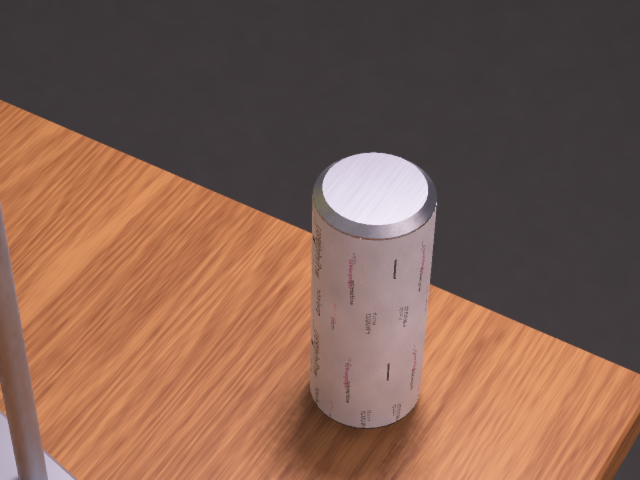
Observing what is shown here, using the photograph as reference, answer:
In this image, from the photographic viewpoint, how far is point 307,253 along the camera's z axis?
852 millimetres

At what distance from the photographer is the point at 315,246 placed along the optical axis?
0.70 m

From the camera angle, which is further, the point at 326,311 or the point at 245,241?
the point at 245,241

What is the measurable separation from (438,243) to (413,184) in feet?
3.81

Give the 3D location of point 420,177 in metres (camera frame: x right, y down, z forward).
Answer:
(0.043, -0.027, 0.697)

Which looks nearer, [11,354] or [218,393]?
[11,354]

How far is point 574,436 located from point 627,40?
1424 millimetres

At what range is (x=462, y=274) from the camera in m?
1.82

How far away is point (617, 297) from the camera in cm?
179.5

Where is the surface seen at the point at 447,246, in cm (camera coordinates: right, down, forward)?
(14.4, 0.7, 184.8)

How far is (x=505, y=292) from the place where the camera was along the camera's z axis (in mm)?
1798

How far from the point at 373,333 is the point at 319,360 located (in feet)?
0.14

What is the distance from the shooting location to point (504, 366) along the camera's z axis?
31.46 inches

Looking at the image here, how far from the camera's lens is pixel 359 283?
69.6 centimetres

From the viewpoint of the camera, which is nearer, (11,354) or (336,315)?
(11,354)

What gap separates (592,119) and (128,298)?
1269 millimetres

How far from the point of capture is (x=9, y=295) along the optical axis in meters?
0.64
